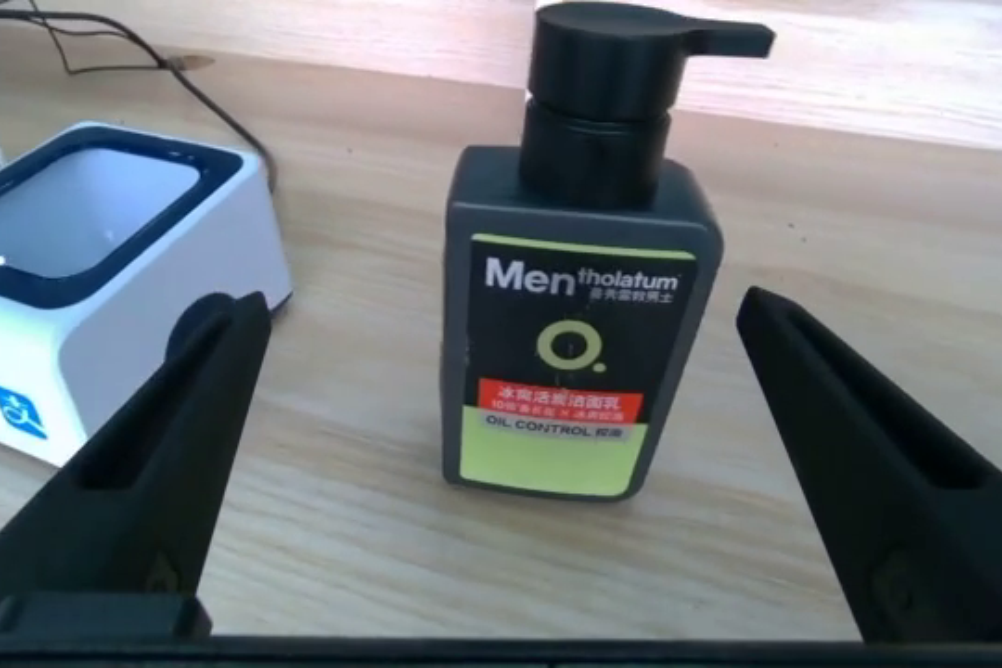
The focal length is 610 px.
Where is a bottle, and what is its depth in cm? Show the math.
Pixel: (583, 234)
Opposite edges: (447, 216), (713, 279)
Size in the image = √((713 - 447)² + (279 - 216)²) = 273 px
Actual size ≈ 6.7 cm
Depth = focal length × actual size / size in the image = 610 × 6.7 / 273 = 15.0 cm
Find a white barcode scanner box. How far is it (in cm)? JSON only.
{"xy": [39, 284], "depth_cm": 18.8}
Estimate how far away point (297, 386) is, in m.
0.25
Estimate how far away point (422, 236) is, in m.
0.33
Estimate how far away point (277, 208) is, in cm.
34.9
